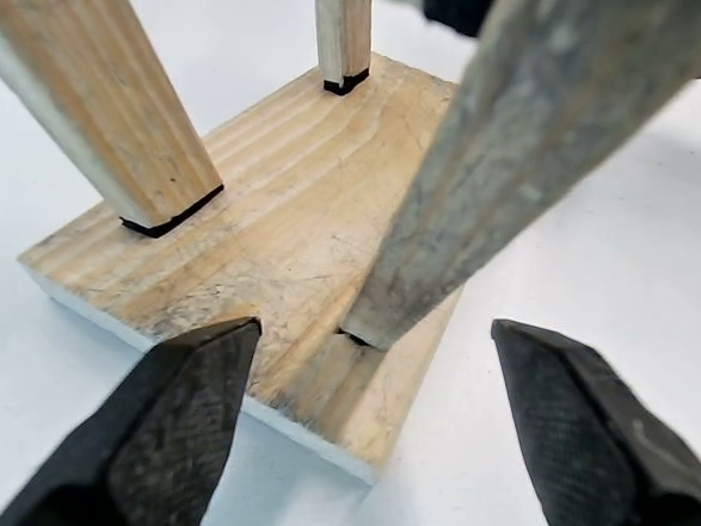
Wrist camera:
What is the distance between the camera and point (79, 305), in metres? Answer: Estimated at 0.139 metres.
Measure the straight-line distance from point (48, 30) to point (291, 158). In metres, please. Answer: I'd say 0.096 metres.
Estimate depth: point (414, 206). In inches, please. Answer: It's 2.6 inches away.
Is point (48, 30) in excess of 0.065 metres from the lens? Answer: yes
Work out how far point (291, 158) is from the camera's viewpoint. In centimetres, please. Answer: Somewhere near 17.4 centimetres.
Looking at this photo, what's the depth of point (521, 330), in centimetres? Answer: 7.8 centimetres or so.
